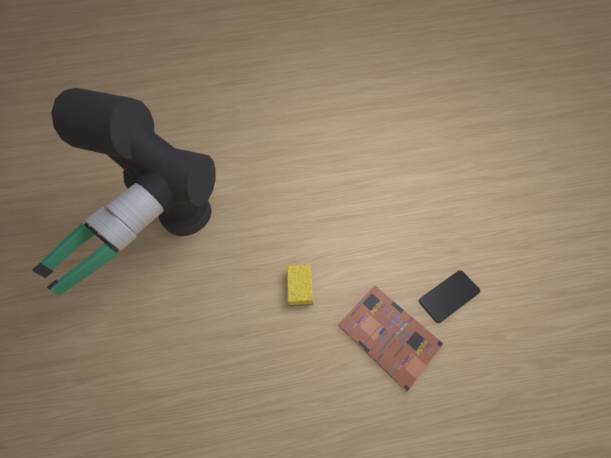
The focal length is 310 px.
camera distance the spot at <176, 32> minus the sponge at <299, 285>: 64 cm.
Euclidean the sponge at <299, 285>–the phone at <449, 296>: 37 cm.
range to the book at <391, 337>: 72 cm.
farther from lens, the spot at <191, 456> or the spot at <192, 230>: The spot at <192, 230>.
